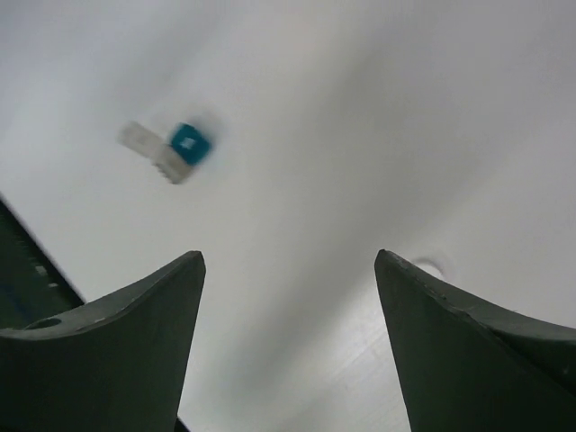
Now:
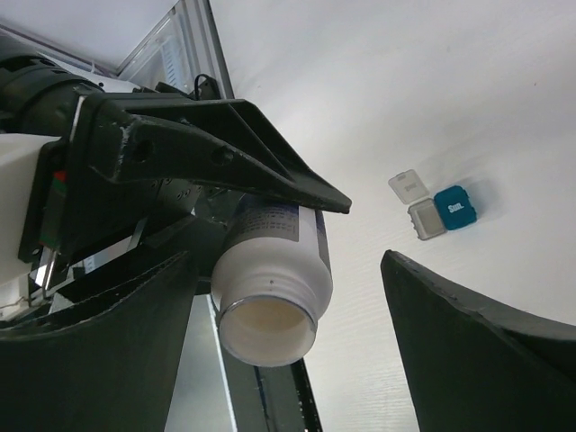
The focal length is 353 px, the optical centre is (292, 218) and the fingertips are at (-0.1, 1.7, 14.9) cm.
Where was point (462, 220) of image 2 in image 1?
[199, 152]
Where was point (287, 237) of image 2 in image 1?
out of view
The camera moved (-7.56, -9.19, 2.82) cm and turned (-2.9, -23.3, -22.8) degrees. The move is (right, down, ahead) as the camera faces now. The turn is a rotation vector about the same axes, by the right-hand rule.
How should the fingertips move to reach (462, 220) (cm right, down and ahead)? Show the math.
In image 1: (199, 152)
Lens distortion: small
With the camera's turn undone = (199, 152) rotated by (2.9, 23.3, 22.8) degrees = (378, 132)
Parallax in y = 132 - 220 = -88 px
Pixels from centre = 132 - 218 = -86 px
Depth = (focal length · move down - pixels from centre · move ahead) / parallax = (353 · (-9.19) - (-86) · 2.82) / (-88) = (-3244.07 - (-242.52)) / (-88) = -3001.55 / (-88) = 34.1 cm
Right of the camera ≈ 16.6 cm
Down from the camera ≈ 0.2 cm
Offset = (right, down, depth) - fingertips = (16.6, 0.2, 34.1) - (-0.1, 1.7, 14.9) = (16.7, -1.5, 19.2) cm
Between the fingers? no
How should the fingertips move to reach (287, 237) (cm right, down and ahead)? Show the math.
In image 1: out of view, so can't triangulate
Estimated depth ≈ 13.9 cm
Right of the camera = (x - centre x) · depth / focal length = (287 - 292) · 13.9 / 353 = -0.2 cm
Down from the camera = (y - centre y) · depth / focal length = (237 - 218) · 13.9 / 353 = 0.7 cm
Offset = (right, down, depth) - fingertips = (-0.2, 0.7, 13.9) - (-0.1, 1.7, 14.9) = (-0.1, -1.0, -1.0) cm
Between the fingers? maybe
